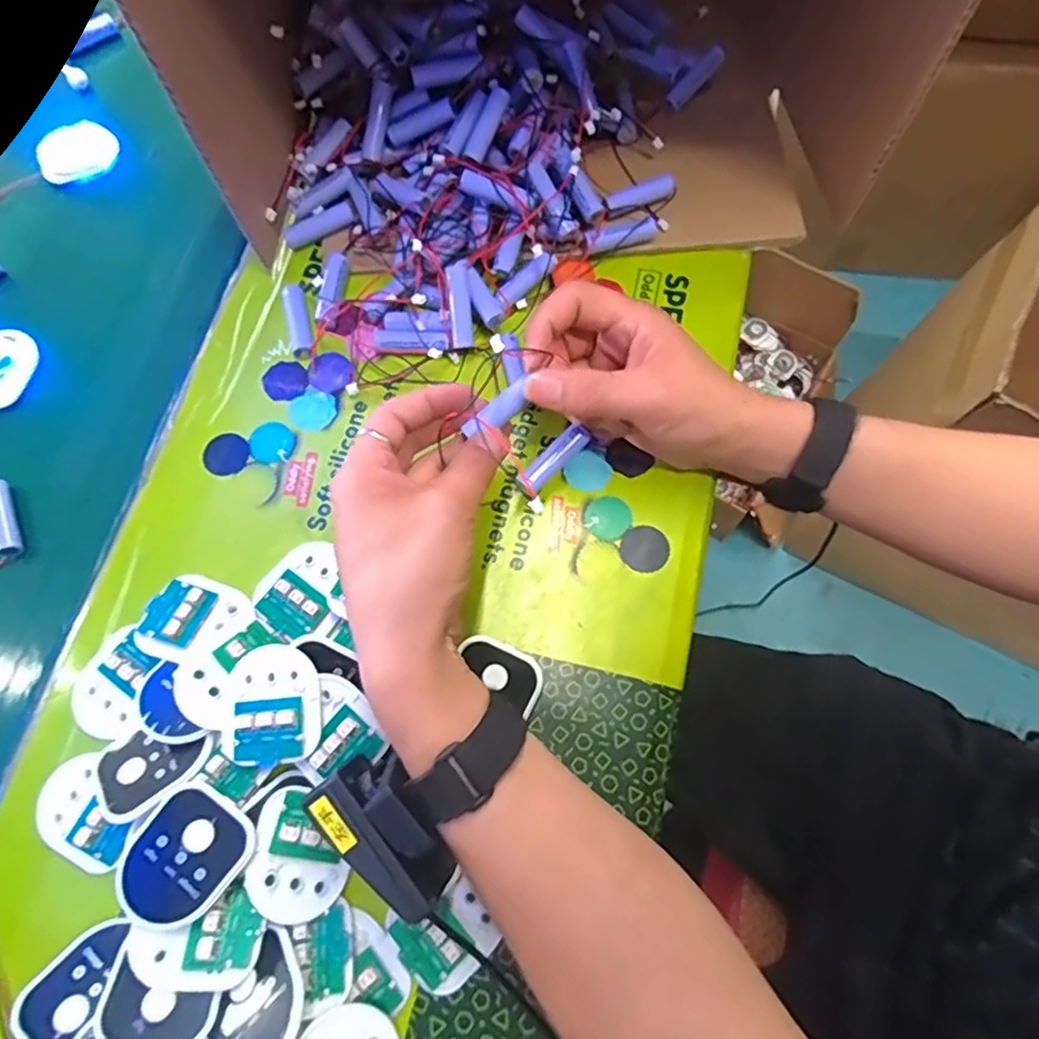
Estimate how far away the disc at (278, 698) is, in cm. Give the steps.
Edges: (272, 644), (272, 767)
Real span ≈ 6.2 cm
Span in the image = 767 - 644 = 123 px
Focal length ≈ 630 px
Distance = focal length · real span / span in the image = 630 · 6.2 / 123 = 31.8 cm
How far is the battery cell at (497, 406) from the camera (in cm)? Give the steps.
Edges: (462, 434), (527, 381)
Real span ≈ 4.5 cm
Span in the image = √((527 - 462)² + (434 - 381)²) = 84 px
Distance = focal length · real span / span in the image = 630 · 4.5 / 84 = 33.8 cm
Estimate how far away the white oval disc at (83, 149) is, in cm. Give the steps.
Edges: (35, 151), (120, 151)
Real span ≈ 6.4 cm
Span in the image = 120 - 35 = 85 px
Distance = focal length · real span / span in the image = 630 · 6.4 / 85 = 47.4 cm
